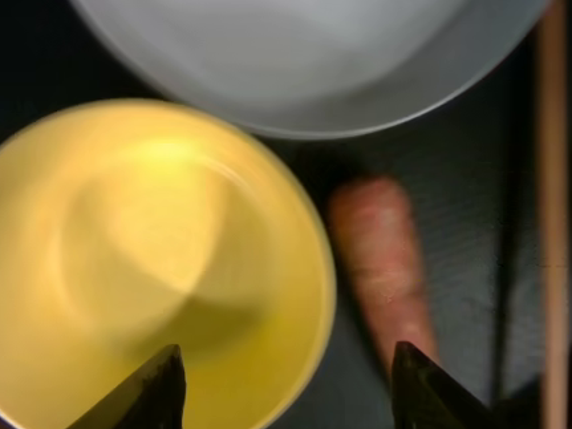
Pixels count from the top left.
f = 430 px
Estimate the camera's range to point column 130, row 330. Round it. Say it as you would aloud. eighteen centimetres
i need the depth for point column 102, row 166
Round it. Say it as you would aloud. fourteen centimetres
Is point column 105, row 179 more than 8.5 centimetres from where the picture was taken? yes
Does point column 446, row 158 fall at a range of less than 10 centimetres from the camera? no
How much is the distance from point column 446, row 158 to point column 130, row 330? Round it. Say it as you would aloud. fifteen centimetres
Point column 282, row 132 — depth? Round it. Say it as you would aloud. sixteen centimetres
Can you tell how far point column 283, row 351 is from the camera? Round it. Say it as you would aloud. seventeen centimetres
